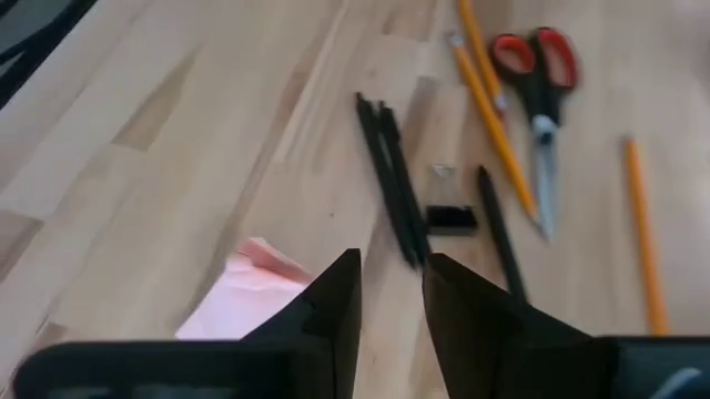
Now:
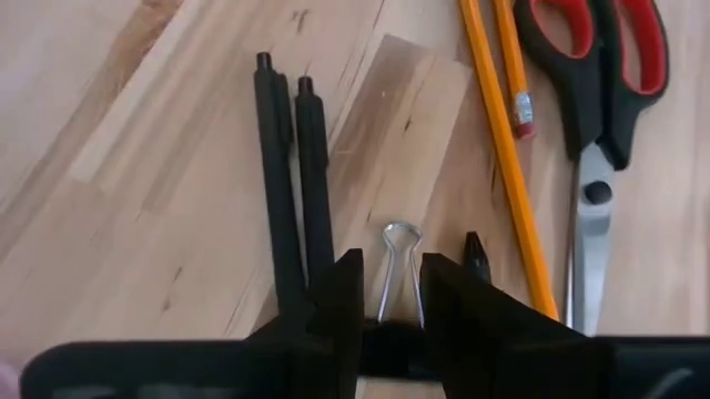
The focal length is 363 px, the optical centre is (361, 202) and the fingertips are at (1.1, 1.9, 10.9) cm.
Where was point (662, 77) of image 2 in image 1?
[576, 76]
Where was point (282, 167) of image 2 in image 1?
[376, 144]
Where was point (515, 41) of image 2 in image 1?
[490, 69]
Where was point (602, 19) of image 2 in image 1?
[537, 51]
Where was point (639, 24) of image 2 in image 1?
[561, 51]
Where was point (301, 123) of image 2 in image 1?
[383, 121]
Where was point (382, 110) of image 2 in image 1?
[423, 113]
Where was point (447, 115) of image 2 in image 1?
[458, 112]
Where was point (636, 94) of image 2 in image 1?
[562, 87]
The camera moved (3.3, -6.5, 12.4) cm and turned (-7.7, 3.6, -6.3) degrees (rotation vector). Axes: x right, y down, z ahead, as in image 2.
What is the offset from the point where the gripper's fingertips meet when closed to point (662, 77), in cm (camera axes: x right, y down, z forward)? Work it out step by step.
Same point in image 1: (576, 76)
Lens distortion: small
Corrected for the turn = (576, 76) rotated by (7.7, -3.6, 6.3) degrees = (572, 48)
Shift in x = 572 − 662 = -90 px
Pixels from centre = 572 − 361 = 211 px
Depth = (focal length × move right − pixels from centre × move ahead) ÷ shift = (363 × 3.3 − 211 × 12.4) ÷ (-90) = (1197.9 − 2616.4) ÷ (-90) = -1418.5 ÷ (-90) = 15.8 cm
Right of the camera ≈ 13.3 cm
Down from the camera ≈ -5.5 cm
From the fingertips = (right, down, depth) − fingertips = (13.3, -5.5, 15.8) − (1.1, 1.9, 10.9) = (12.2, -7.4, 4.9) cm
Between the fingers? no
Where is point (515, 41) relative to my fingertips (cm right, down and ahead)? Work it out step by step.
Same point in image 1: (490, 69)
Lens distortion: small, but there's too little parallax to triangulate reliably
Depth by eye ≈ 16.1 cm
Right of the camera = (x − centre x) × depth ÷ focal length = (515 − 361) × 16.1 ÷ 363 = 6.8 cm
Down from the camera = (y − centre y) × depth ÷ focal length = (41 − 202) × 16.1 ÷ 363 = -7.1 cm
From the fingertips = (right, down, depth) − fingertips = (6.8, -7.1, 16.1) − (1.1, 1.9, 10.9) = (5.7, -9.0, 5.2) cm
Between the fingers? no
